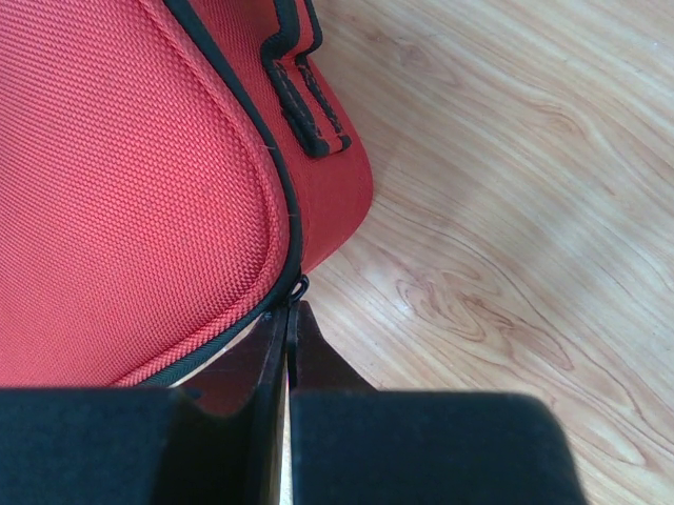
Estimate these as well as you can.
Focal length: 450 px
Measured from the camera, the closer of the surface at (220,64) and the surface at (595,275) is the surface at (220,64).
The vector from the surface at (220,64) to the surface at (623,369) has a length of 19.5 cm.
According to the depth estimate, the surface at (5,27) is 12.4 cm from the camera.
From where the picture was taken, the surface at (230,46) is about 11.5 cm away.
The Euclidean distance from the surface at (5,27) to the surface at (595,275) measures 22.3 cm.
